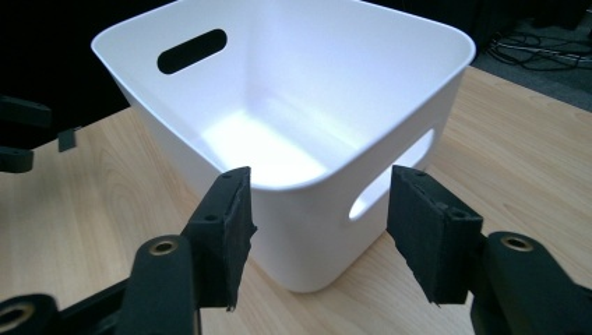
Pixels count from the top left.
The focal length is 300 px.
Determine whether pixel 56,173 is positioned farther from the camera than pixel 581,198.
yes
what depth is pixel 155,155 at
Report lengths in inches.
14.6 in
Pixel 285,320 or pixel 416,226, which one's closer?
pixel 416,226
Pixel 284,320 is how far from the camera in inches?
9.0 in
How far is pixel 342,214 from me, looking through this camera in inches?
6.8 in
distance from pixel 581,198 to pixel 56,173 in inches?
21.9 in
